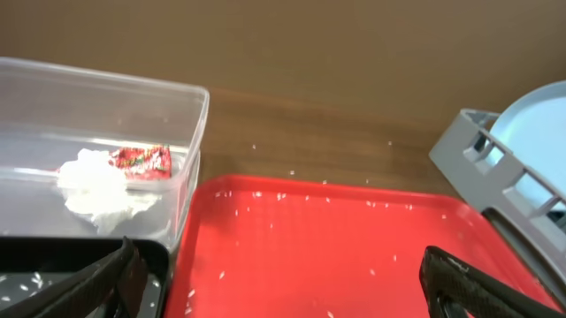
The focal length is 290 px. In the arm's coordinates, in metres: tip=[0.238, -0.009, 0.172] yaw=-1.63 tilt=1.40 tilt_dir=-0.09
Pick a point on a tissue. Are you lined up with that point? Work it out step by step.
Tissue: at (101, 191)
Going straight down, the gripper lands: below the image
Error right in the image: about -0.128 m
Error up in the image: about 0.110 m
Image right, in the arm's axes = (cos(yaw), sin(yaw)) = (cos(-1.63), sin(-1.63)) = (-0.059, -0.998)
Image up, in the arm's axes = (-sin(yaw), cos(yaw)) = (0.998, -0.059)
Move = error right * image right + error up * image up = -0.128 * (-0.059, -0.998) + 0.110 * (0.998, -0.059) = (0.117, 0.121) m
New position = tip + move = (0.238, -0.009) + (0.117, 0.121) = (0.355, 0.112) m
Length of the move = sqrt(0.117^2 + 0.121^2) = 0.168 m
Lined up (within 0.02 m)? 0.168 >= 0.02, so no
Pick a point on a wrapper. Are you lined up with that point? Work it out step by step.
Wrapper: at (140, 161)
Going straight down, the gripper lands: below the image
Error right in the image: about -0.149 m
Error up in the image: about 0.225 m
Image right, in the arm's axes = (cos(yaw), sin(yaw)) = (cos(-1.63), sin(-1.63)) = (-0.059, -0.998)
Image up, in the arm's axes = (-sin(yaw), cos(yaw)) = (0.998, -0.059)
Move = error right * image right + error up * image up = -0.149 * (-0.059, -0.998) + 0.225 * (0.998, -0.059) = (0.233, 0.135) m
New position = tip + move = (0.238, -0.009) + (0.233, 0.135) = (0.471, 0.126) m
Length of the move = sqrt(0.233^2 + 0.135^2) = 0.269 m
Lined up (within 0.02 m)? 0.269 >= 0.02, so no
